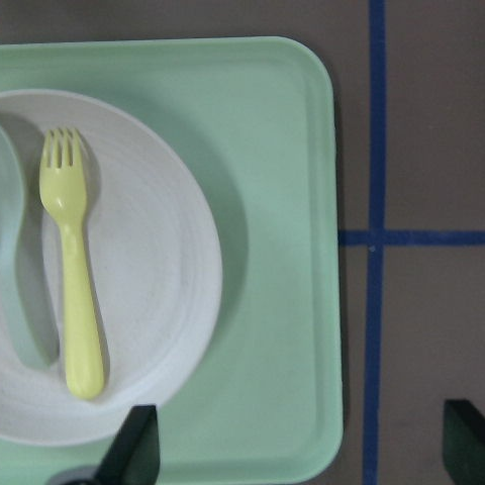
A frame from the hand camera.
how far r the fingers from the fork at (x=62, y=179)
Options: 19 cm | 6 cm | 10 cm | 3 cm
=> 19 cm
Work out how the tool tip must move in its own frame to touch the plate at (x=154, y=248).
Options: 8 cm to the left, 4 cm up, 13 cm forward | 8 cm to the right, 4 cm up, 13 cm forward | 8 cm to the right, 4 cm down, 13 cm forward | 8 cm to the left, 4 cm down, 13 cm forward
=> 8 cm to the left, 4 cm up, 13 cm forward
